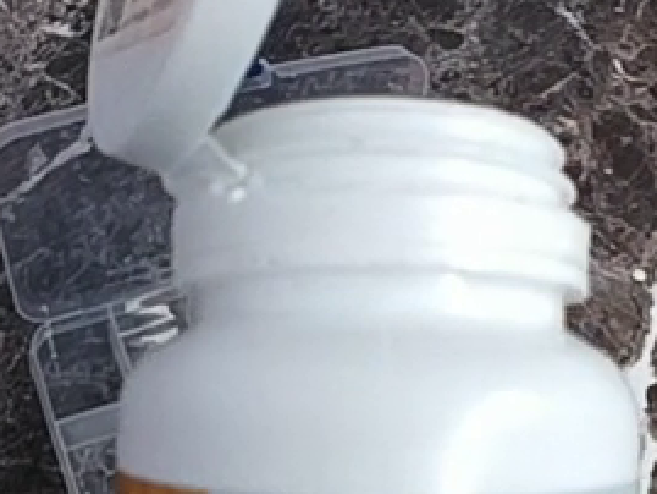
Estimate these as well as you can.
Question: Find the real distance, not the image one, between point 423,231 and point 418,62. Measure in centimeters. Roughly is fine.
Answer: I get 30 centimeters.

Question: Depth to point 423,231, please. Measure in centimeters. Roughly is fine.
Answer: It's 6 centimeters away.

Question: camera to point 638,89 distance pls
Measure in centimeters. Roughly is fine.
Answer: Estimated at 38 centimeters.

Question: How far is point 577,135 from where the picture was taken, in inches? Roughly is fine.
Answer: 14 inches, roughly.

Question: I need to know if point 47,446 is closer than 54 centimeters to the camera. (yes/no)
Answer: Yes

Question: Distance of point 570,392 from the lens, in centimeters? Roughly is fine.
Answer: Maybe 6 centimeters.

